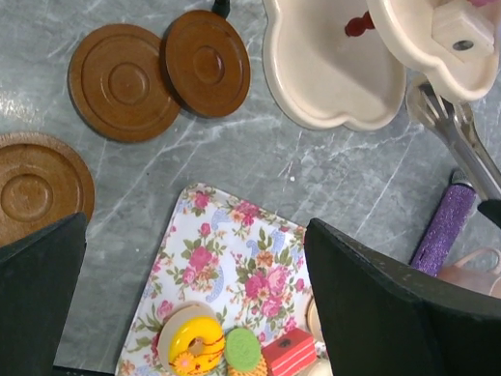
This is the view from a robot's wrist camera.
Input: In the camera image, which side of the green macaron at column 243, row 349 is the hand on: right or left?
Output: left
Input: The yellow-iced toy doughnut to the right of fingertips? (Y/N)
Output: N.
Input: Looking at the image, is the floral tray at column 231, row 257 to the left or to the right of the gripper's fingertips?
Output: right
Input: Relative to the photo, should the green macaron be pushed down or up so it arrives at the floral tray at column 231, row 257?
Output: up
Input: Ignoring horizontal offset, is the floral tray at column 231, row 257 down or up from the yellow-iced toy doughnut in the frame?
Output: up
